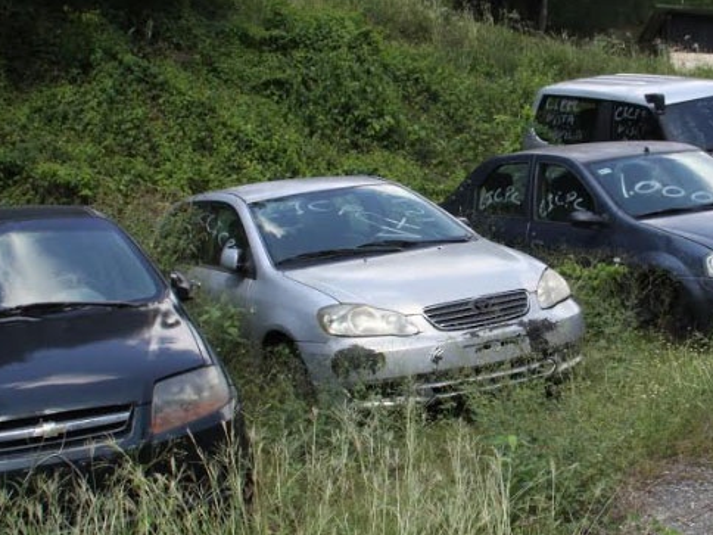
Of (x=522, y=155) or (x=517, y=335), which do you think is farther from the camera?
(x=522, y=155)

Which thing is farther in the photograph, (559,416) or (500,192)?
(500,192)

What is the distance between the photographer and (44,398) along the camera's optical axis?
5420 millimetres

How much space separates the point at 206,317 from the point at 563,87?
740 cm

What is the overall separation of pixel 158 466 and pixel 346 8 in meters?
15.6

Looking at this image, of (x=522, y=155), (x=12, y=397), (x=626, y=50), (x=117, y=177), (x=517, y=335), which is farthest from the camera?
(x=626, y=50)

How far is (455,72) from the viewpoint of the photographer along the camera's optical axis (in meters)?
18.6

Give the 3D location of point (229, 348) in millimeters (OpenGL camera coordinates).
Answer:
(-799, -513, -7997)

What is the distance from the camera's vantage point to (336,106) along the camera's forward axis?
54.6 feet

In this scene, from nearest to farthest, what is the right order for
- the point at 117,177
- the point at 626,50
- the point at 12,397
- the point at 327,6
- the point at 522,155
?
1. the point at 12,397
2. the point at 522,155
3. the point at 117,177
4. the point at 327,6
5. the point at 626,50

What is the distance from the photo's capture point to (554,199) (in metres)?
10.1

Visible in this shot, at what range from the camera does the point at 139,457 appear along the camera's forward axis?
5326 mm

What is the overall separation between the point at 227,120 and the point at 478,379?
29.7 ft

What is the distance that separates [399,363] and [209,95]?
9.52 metres

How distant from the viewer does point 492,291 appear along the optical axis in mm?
7571

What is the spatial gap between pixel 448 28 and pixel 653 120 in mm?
8826

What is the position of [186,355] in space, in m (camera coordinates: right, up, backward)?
(-0.78, -0.41, -5.88)

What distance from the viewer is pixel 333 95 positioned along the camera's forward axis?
16.8 metres

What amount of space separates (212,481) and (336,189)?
4.39 meters

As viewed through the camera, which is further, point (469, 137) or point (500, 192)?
point (469, 137)

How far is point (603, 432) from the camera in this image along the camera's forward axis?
596cm

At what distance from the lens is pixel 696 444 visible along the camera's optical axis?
6.28 metres

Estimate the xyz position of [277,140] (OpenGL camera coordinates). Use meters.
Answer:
(-0.94, 1.53, -15.28)
